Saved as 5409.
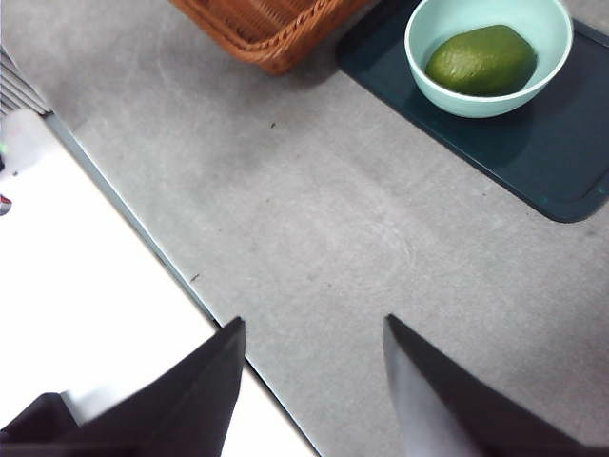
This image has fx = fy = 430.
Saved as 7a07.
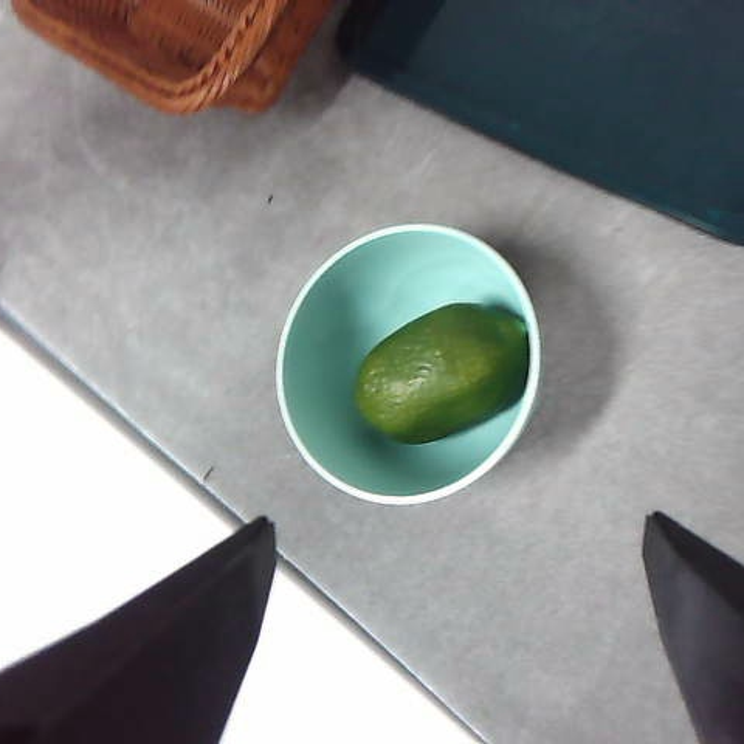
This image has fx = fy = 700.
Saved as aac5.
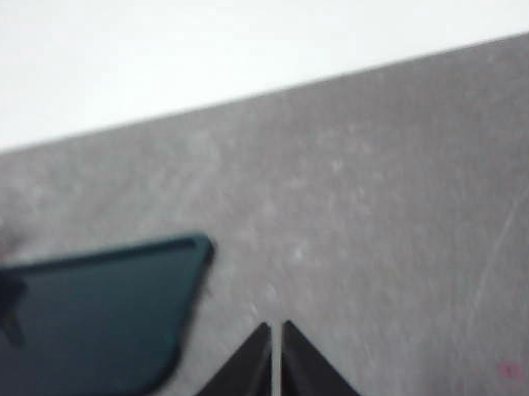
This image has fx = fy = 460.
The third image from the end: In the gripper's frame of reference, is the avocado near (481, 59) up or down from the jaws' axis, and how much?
up: 73 millimetres
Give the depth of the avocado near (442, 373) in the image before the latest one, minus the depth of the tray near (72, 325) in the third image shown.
-64 millimetres
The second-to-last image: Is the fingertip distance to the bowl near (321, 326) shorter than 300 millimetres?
yes
